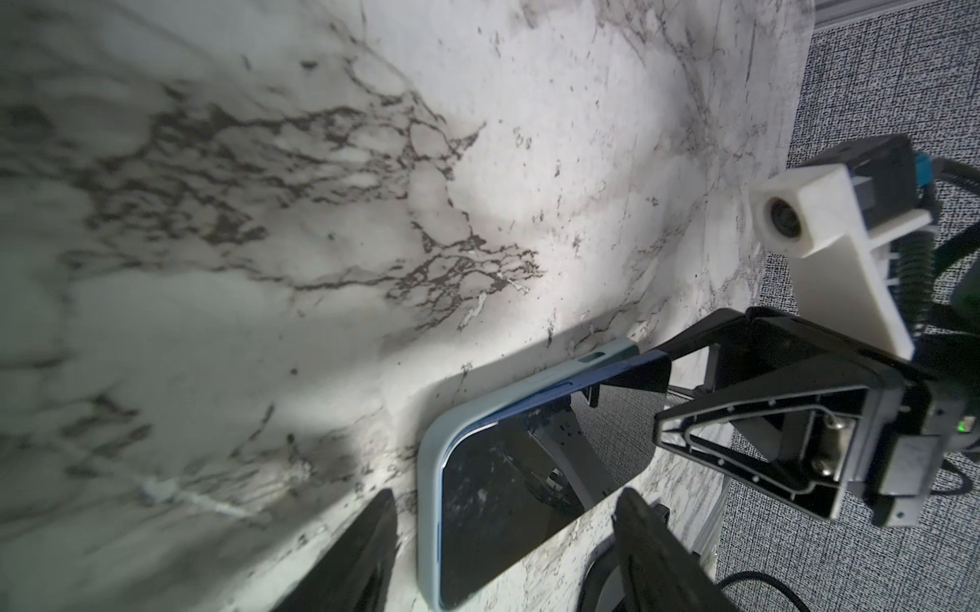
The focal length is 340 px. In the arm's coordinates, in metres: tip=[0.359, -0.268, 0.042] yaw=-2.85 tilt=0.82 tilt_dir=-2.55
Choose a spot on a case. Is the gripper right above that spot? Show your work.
Case: pixel (429, 504)
Where the gripper would land: (447, 470)
Error right in the image ≈ -0.004 m
Error up in the image ≈ -0.011 m
Image right, in the arm's axes = (cos(yaw), sin(yaw)) = (cos(-2.85), sin(-2.85)) = (-0.958, -0.287)
Image up, in the arm's axes = (-sin(yaw), cos(yaw)) = (0.287, -0.958)
Move = error right × image right + error up × image up = -0.004 × (-0.958, -0.287) + (-0.011) × (0.287, -0.958) = (0.001, 0.012) m
Target = tip + move = (0.359, -0.268) + (0.001, 0.012) = (0.360, -0.256) m
Length of the move = √(0.001² + 0.012²) = 0.012 m
Lined up (within 0.02 m)? 0.012 < 0.02, so yes
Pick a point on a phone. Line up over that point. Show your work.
Phone: pixel (509, 492)
Where the gripper would land: (447, 470)
Error right in the image ≈ 0.026 m
Error up in the image ≈ -0.021 m
Image right, in the arm's axes = (cos(yaw), sin(yaw)) = (cos(-2.85), sin(-2.85)) = (-0.958, -0.287)
Image up, in the arm's axes = (-sin(yaw), cos(yaw)) = (0.287, -0.958)
Move = error right × image right + error up × image up = 0.026 × (-0.958, -0.287) + (-0.021) × (0.287, -0.958) = (-0.031, 0.013) m
Target = tip + move = (0.359, -0.268) + (-0.031, 0.013) = (0.328, -0.255) m
Length of the move = √((-0.031)² + 0.013²) = 0.034 m
Lined up before the move (within 0.02 m)? 0.034 ≥ 0.02, so no
